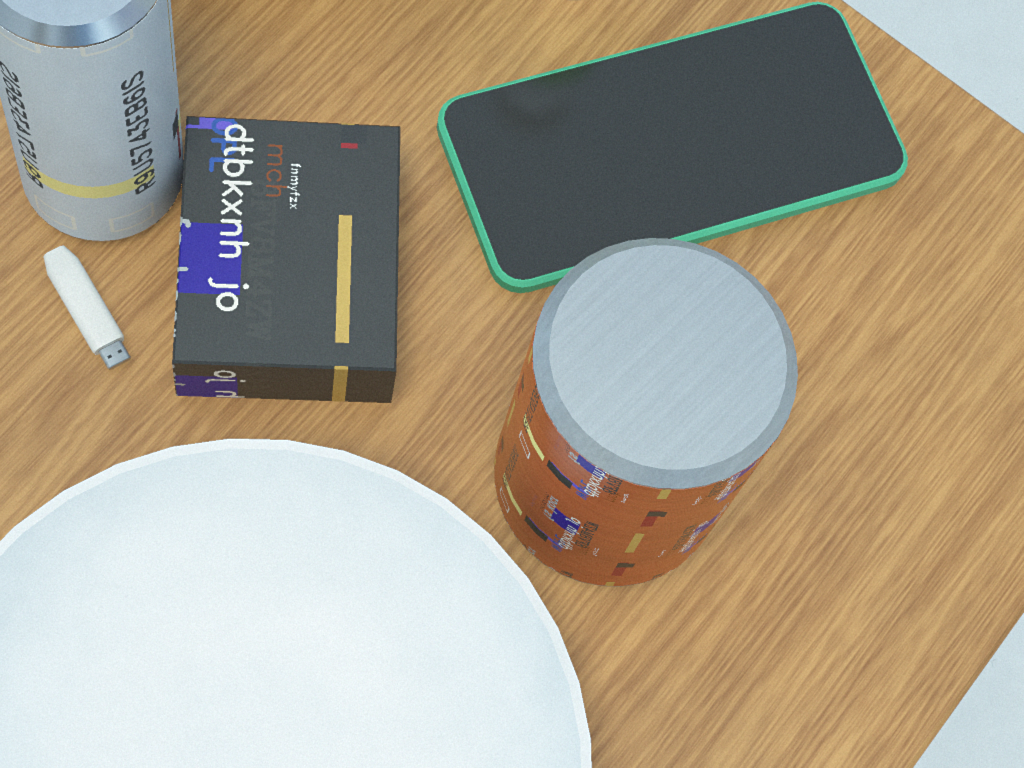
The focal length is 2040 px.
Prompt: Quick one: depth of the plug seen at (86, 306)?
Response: Around 65.3 centimeters.

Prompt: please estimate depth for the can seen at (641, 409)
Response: 55.0 centimeters.

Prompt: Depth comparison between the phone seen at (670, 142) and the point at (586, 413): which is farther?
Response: The phone seen at (670, 142) is further.

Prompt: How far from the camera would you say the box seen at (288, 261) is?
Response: About 64.0 centimeters from the camera.

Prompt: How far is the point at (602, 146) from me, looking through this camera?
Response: 69.2 centimeters, roughly.

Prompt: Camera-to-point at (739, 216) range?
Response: I'd estimate 68.8 centimeters.

